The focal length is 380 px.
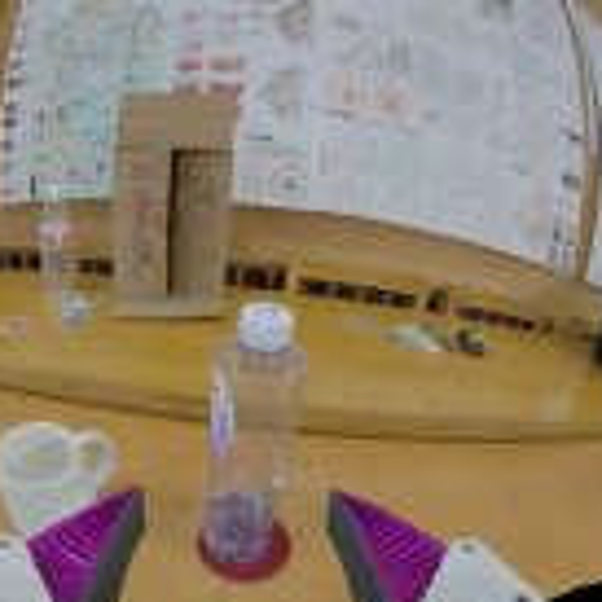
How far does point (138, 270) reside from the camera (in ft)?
2.219

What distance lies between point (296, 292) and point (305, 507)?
0.580 meters

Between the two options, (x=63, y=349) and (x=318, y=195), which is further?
(x=318, y=195)

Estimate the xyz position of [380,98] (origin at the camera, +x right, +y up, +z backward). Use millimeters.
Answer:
(201, 475, -799)

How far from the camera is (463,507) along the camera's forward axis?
393mm

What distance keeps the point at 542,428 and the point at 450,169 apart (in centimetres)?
62.2

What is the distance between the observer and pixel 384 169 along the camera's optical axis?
2.797 ft

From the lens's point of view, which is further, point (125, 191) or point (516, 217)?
point (516, 217)

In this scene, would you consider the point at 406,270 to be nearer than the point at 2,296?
No

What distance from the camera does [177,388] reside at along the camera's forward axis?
45.7 centimetres

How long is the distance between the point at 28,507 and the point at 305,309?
2.133 feet

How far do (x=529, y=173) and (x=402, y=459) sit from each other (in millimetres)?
859

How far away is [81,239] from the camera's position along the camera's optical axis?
84.3 cm

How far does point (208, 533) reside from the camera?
28.7cm

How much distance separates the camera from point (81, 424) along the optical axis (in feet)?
1.353

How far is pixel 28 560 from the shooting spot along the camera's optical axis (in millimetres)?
66

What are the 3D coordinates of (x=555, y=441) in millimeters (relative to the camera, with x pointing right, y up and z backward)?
(479, -228, -545)

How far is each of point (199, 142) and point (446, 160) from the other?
580 mm

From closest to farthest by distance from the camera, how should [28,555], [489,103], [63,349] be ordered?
[28,555]
[63,349]
[489,103]

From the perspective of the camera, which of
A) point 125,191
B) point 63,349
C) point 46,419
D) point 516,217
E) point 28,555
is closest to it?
point 28,555

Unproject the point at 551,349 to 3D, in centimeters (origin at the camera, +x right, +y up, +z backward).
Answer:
(69.6, -10.2, -87.7)

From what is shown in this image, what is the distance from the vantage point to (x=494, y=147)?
845mm

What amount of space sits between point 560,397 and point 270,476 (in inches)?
25.97
